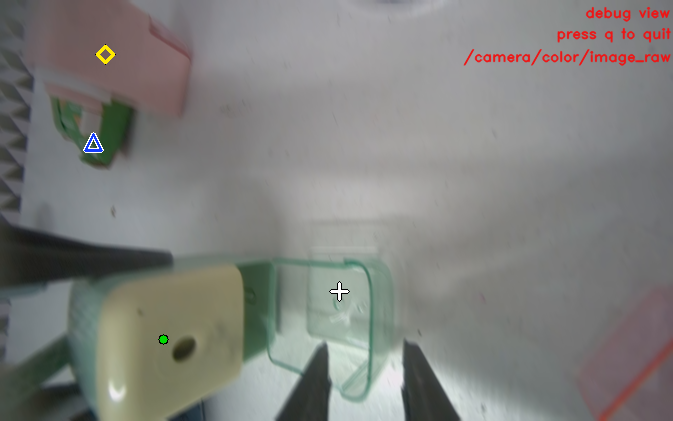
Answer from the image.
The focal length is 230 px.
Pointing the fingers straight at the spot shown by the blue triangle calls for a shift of twenty-five centimetres to the left and five centimetres up.
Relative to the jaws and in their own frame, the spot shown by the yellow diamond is eighteen centimetres to the left, eleven centimetres up and thirteen centimetres forward.
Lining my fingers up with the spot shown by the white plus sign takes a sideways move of one centimetre to the left.
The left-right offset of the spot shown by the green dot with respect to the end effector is eight centimetres to the left.
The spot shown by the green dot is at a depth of ten centimetres.
